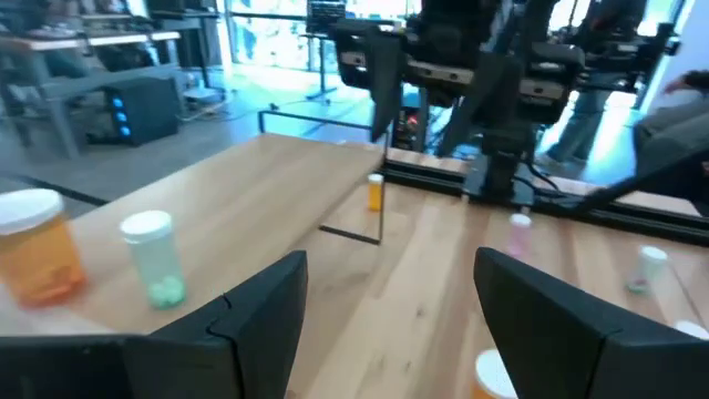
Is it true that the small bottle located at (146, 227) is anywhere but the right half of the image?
yes

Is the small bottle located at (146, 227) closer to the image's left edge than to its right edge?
yes

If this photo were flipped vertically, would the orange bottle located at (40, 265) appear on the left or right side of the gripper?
left

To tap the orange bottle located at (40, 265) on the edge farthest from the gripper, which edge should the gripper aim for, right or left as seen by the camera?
left

